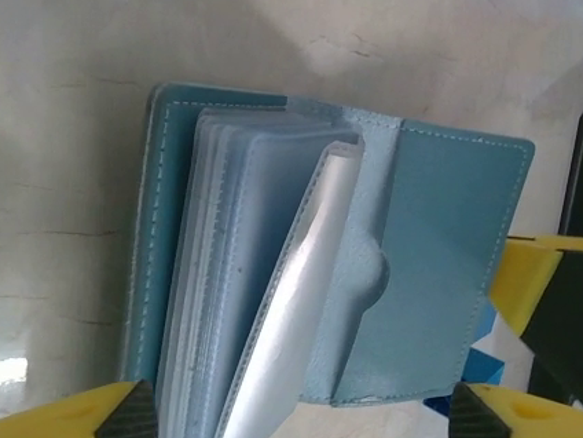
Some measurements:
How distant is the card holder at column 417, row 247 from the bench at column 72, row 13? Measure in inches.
Approximately 4.9 in.
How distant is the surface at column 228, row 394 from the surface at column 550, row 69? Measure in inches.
Approximately 11.9 in.
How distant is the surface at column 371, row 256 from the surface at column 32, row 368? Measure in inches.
Approximately 4.0 in.
